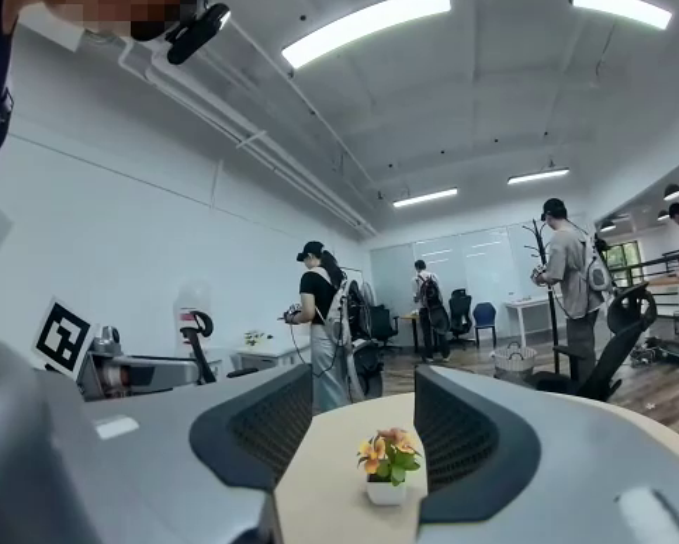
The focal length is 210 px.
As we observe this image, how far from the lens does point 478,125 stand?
2.586 metres

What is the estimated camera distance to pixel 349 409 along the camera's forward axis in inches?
26.81

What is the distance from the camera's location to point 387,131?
2.915m

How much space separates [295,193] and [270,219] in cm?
82.2

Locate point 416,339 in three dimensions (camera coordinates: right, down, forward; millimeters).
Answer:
(1466, 1316, 3821)

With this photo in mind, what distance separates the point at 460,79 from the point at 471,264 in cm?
330.8

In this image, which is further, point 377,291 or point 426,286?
point 377,291

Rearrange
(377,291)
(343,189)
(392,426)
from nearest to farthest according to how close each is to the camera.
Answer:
1. (392,426)
2. (343,189)
3. (377,291)

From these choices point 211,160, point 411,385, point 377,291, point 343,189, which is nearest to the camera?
point 211,160

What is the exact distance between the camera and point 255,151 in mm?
1966

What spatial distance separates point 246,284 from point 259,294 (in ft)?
0.609

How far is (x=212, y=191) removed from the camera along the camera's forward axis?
1937 mm

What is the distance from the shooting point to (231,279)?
2012 millimetres

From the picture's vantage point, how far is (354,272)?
3894 millimetres

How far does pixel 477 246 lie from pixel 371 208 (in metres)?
2.508

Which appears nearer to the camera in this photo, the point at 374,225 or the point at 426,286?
the point at 426,286

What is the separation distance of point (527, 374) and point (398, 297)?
312.2 centimetres

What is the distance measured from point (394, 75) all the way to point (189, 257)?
2.976 m

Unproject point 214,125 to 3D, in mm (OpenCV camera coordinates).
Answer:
(-1165, -1297, 1556)

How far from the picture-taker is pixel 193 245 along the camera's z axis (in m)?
1.714

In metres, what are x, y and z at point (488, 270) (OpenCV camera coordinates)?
(2.985, -0.005, 3.661)

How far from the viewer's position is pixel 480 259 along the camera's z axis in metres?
3.775

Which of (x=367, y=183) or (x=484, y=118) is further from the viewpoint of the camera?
(x=367, y=183)
